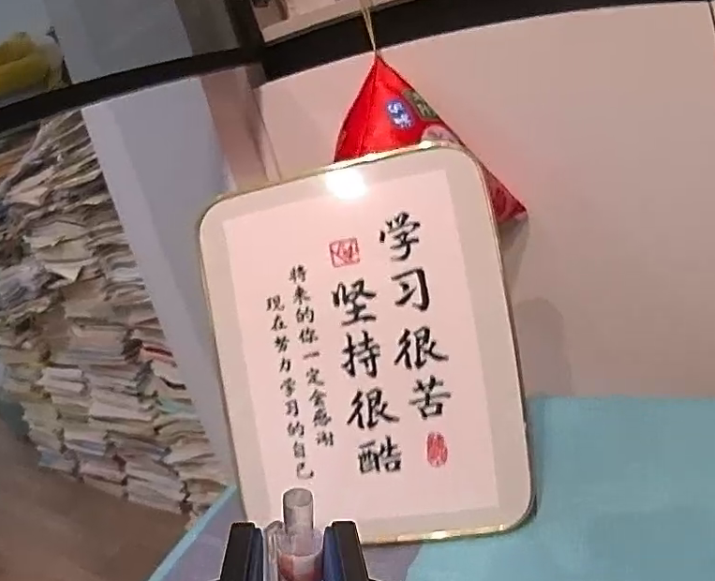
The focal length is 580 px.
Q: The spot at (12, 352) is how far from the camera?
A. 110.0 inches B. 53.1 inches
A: B
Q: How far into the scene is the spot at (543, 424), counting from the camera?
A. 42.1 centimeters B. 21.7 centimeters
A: A
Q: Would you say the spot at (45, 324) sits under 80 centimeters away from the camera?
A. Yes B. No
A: B
